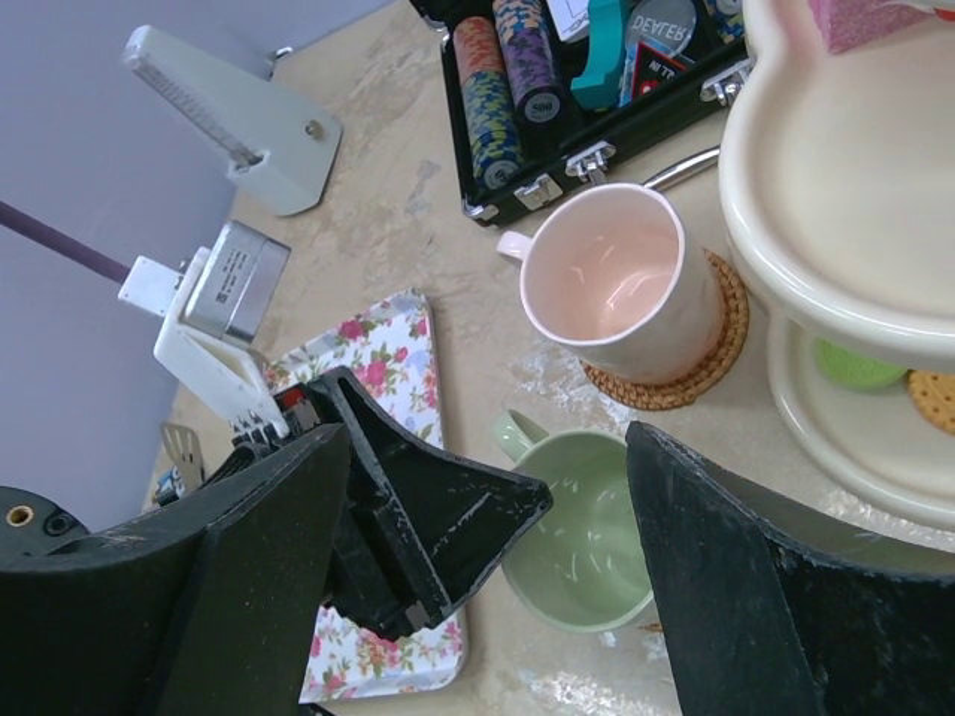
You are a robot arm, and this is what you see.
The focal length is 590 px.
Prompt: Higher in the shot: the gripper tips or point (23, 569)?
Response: The gripper tips

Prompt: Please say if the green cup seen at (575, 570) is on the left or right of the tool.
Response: Right

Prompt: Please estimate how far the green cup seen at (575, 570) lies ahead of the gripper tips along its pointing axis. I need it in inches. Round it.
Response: 1 in

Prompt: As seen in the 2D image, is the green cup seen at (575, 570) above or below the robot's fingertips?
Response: Below

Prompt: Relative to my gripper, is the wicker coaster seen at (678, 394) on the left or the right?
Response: Right

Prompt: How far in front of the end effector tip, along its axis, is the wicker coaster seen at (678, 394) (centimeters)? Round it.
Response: 12 cm

